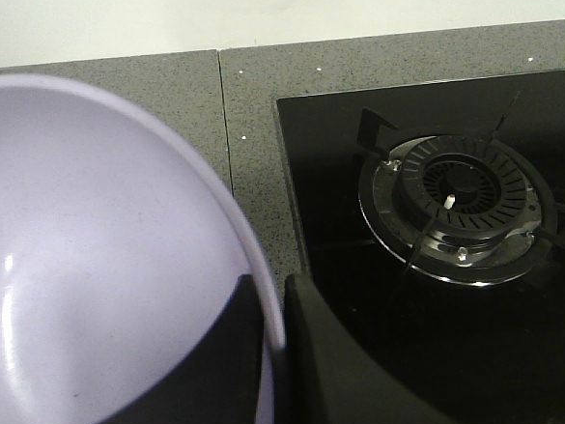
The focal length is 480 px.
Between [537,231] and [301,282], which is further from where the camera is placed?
[537,231]

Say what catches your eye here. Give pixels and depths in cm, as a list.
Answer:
- lavender bowl [85,265]: 17.9 cm

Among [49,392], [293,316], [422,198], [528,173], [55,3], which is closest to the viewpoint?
[293,316]

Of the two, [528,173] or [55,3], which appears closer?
[528,173]

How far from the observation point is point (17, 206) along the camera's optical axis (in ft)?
0.591

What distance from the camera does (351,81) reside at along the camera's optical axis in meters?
0.567

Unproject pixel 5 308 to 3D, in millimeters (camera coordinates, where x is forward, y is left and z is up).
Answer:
(178, 102, -36)

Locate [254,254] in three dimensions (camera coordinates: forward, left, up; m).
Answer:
(0.111, 0.006, -0.010)

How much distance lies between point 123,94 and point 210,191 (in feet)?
1.572

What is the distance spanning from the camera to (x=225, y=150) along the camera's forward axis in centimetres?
50.4

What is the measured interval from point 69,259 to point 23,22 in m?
0.486

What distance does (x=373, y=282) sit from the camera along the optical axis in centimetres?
41.0

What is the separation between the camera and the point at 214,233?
0.150 m

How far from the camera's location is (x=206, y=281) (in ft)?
0.524

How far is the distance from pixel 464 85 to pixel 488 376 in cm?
33.7

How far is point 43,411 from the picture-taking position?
163mm

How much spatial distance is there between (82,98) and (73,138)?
0.026 metres

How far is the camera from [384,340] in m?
0.381
